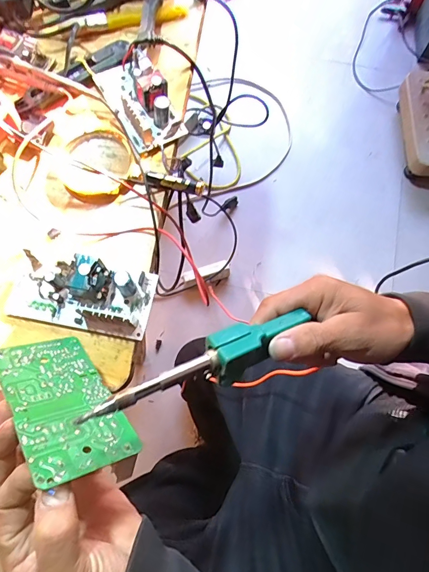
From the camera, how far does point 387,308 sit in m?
0.304

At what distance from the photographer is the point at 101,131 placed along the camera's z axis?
0.452m

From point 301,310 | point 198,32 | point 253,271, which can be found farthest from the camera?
point 253,271

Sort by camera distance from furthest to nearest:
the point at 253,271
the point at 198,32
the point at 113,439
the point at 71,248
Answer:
the point at 253,271, the point at 198,32, the point at 71,248, the point at 113,439

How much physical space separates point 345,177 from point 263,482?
36.64 inches

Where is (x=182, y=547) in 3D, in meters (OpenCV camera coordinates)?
(-0.038, 0.311, 0.450)

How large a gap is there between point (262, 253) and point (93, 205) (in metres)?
0.707

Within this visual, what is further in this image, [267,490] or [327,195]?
[327,195]

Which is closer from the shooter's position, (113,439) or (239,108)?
(113,439)

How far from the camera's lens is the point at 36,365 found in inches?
12.04

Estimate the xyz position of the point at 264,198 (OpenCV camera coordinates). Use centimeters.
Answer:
(14.4, -24.8, 107.9)

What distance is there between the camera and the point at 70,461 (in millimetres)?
242

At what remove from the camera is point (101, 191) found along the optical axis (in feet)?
1.454

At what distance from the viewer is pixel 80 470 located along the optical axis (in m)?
0.239

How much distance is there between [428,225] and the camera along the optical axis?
109.5cm

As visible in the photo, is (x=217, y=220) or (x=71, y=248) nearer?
(x=71, y=248)

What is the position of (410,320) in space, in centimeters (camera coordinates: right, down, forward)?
(16.0, 2.8, 30.8)

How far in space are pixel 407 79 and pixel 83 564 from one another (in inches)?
51.18

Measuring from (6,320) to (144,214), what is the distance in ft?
0.602

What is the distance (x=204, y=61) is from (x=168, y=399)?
960 millimetres

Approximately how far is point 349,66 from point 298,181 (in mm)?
414

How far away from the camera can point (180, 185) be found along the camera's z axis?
1.417 feet

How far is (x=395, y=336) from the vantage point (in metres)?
0.293
